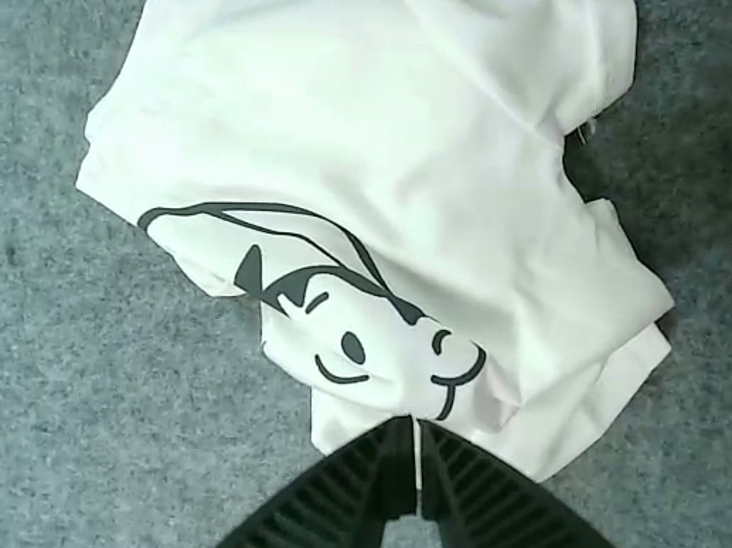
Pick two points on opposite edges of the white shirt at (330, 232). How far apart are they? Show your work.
True span ≈ 15.2 cm
Edge pixels: (147, 232), (620, 232)
Span in pixels = 620 − 147 = 473 px
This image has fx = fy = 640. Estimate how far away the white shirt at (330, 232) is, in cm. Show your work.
Distance = focal length × true span / span in pixels = 640 × 15.2 / 473 = 20.6 cm
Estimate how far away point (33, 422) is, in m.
0.29
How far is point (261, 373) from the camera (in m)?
0.26
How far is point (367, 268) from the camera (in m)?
0.21
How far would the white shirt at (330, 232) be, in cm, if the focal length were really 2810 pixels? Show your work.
Distance = focal length × true span / span in pixels = 2810 × 15.2 / 473 = 90.3 cm
